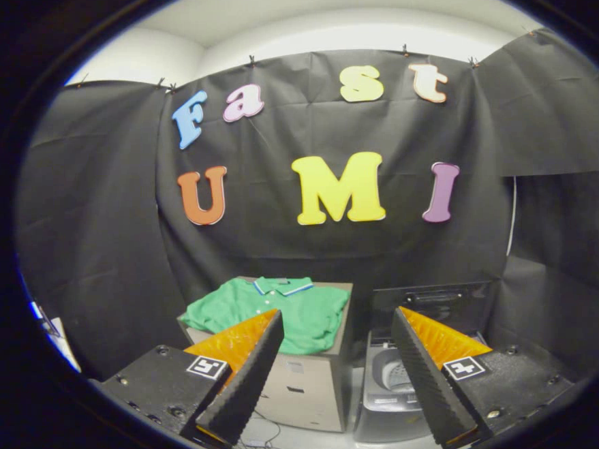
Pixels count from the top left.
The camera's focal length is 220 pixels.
Point (516, 230) appears at a camera distance of 23.2 inches.
Measured from the camera, the green polo shirt at (286, 307) is 17.7 inches away.
The range offset of point (421, 263) beyond the cardboard box at (302, 388) is 19.3 inches.
Relative to the camera, point (354, 244) sits at a depth of 35.1 inches.
In this image, the depth of point (246, 231) is roughly 39.0 inches.
Point (332, 114) is at a depth of 31.7 inches.
